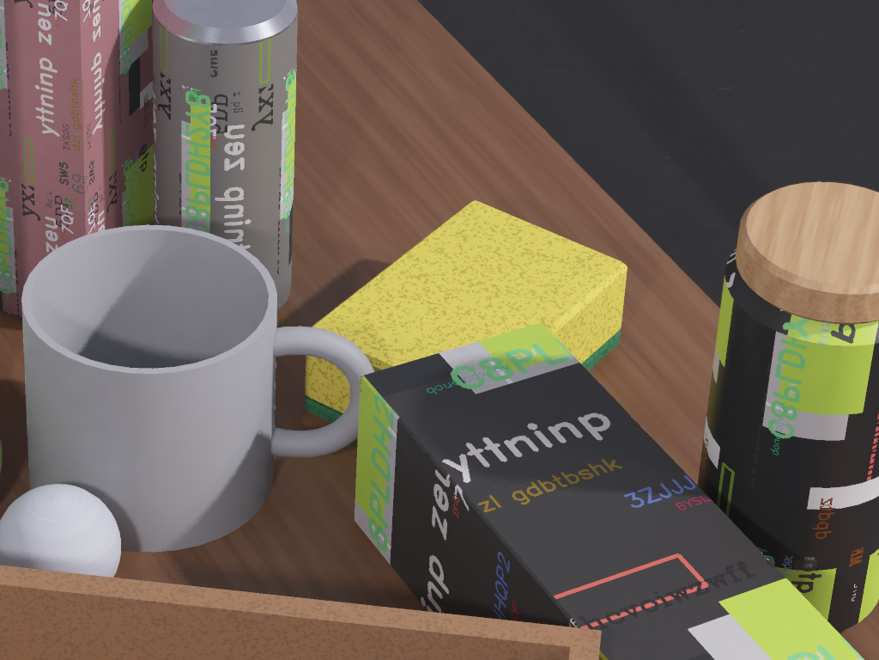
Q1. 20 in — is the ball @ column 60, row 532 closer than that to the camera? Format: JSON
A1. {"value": false}

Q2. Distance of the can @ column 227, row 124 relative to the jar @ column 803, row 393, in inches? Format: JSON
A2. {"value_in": 10.1}

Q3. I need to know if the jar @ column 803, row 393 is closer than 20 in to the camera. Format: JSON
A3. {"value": false}

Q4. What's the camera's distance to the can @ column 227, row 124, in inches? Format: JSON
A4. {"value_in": 42.7}

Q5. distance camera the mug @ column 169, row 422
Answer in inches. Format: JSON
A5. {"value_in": 39.6}

